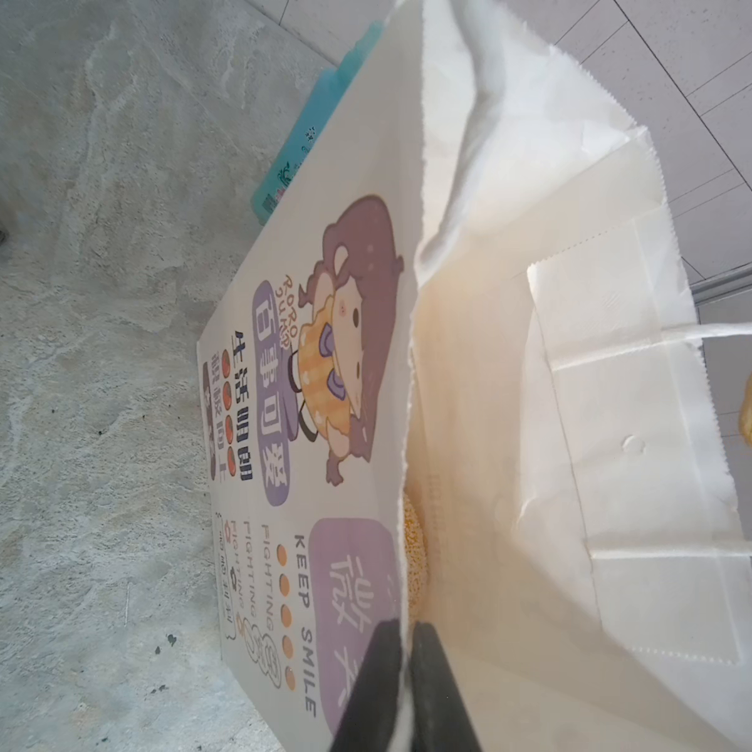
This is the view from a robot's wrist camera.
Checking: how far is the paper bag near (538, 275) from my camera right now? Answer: about 21.9 centimeters
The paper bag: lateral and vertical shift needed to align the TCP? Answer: right by 7.4 centimeters, up by 4.1 centimeters
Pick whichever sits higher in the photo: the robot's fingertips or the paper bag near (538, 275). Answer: the paper bag near (538, 275)
